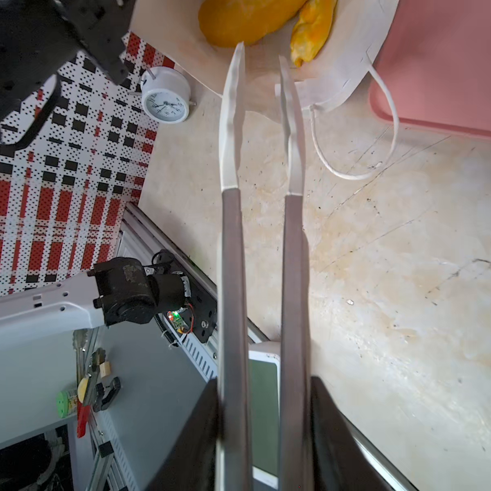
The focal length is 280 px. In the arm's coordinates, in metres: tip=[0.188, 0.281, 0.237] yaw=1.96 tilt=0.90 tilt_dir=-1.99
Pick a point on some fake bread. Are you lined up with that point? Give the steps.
Fake bread: at (244, 21)
Going straight down, the gripper lands at: (410, 322)
Error right in the picture ≈ -0.097 m
Error up in the picture ≈ 0.268 m
Picture right, in the arm's axes = (cos(yaw), sin(yaw)) = (cos(1.96), sin(1.96)) = (-0.379, 0.925)
Picture up, in the arm's axes = (-sin(yaw), cos(yaw)) = (-0.925, -0.379)
Move = error right · picture right + error up · picture up = -0.097 · (-0.379, 0.925) + 0.268 · (-0.925, -0.379) = (-0.211, -0.191) m
Target = tip + move = (0.188, 0.281) + (-0.211, -0.191) = (-0.023, 0.090) m
Length of the move = √((-0.211)² + (-0.191)²) = 0.285 m
Lined up (within 0.02 m)? 0.285 ≥ 0.02, so no
